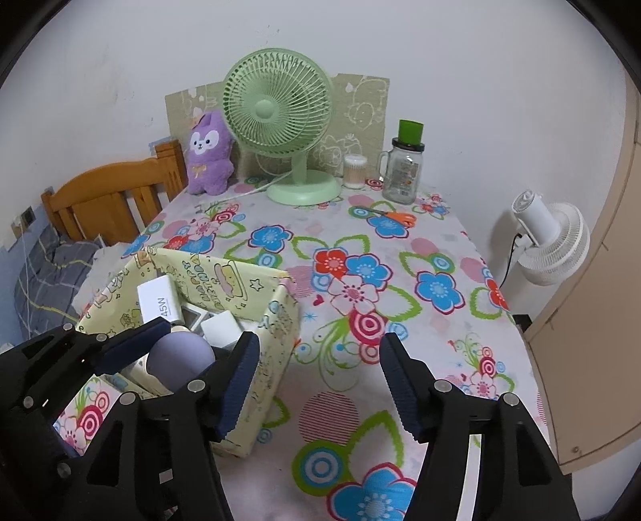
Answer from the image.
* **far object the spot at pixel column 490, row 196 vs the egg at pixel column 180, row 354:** The spot at pixel column 490, row 196
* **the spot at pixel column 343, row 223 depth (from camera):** 46 centimetres
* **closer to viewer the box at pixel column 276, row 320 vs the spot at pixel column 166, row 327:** The spot at pixel column 166, row 327
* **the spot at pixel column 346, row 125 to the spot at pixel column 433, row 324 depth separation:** 25 centimetres
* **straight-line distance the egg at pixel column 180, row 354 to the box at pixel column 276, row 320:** 8 centimetres
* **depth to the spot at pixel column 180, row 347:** 12 centimetres
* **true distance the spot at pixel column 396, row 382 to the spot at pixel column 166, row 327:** 14 centimetres
